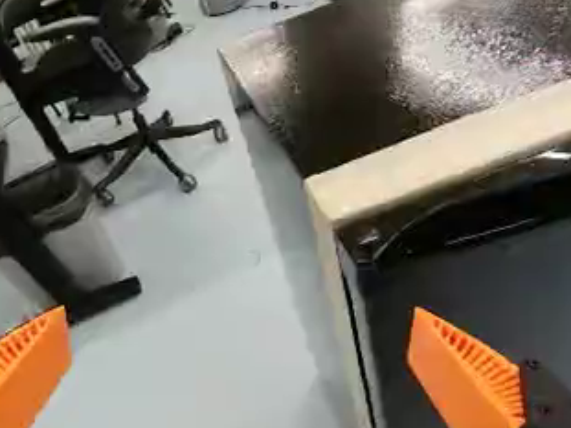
Measured in 3D, the distance from the spot at pixel column 195, row 33 to the spot at pixel column 217, row 144 is 5.7 feet.
The nearer to the camera, of the spot at pixel column 105, row 103 and the spot at pixel column 144, row 309, is the spot at pixel column 144, row 309.
The estimated depth of the spot at pixel column 415, row 17 from the camera is 1.5 feet.
The 3D distance between the spot at pixel column 513, row 416 and the spot at pixel column 415, row 17 comes to 1.4 feet.
Measured from the camera, the closer of the spot at pixel column 195, row 33 and the spot at pixel column 217, row 144 is the spot at pixel column 217, row 144.
Along the camera's viewing axis, the spot at pixel column 351, row 100 is 1.2 feet out.
